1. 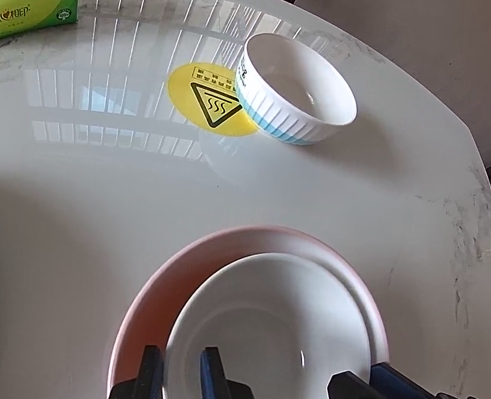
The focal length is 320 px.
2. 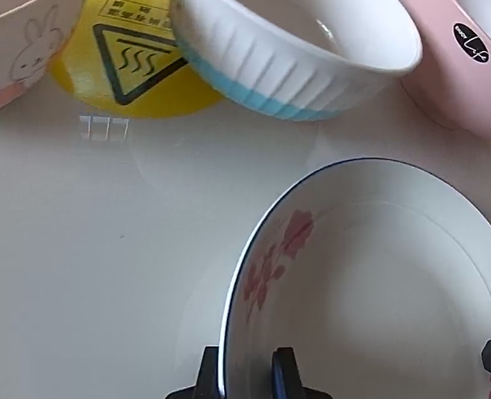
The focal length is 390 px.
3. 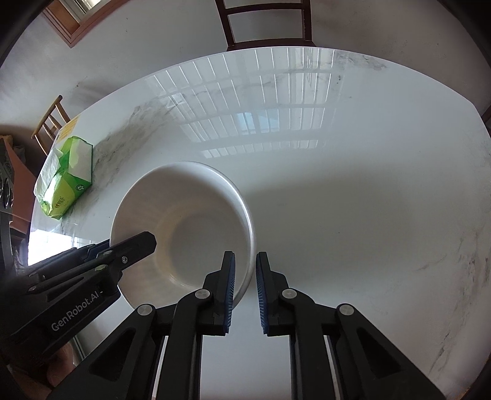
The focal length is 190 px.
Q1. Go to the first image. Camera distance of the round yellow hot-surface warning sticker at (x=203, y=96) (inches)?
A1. 11.5 inches

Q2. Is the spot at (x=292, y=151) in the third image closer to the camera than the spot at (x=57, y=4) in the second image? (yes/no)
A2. no

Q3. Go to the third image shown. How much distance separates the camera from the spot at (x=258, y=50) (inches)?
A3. 9.3 inches

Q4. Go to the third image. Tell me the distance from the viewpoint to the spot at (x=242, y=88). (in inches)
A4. 8.4 inches

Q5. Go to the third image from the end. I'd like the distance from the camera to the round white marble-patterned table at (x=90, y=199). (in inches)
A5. 8.0 inches

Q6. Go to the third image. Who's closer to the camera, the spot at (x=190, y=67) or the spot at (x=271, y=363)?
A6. the spot at (x=271, y=363)

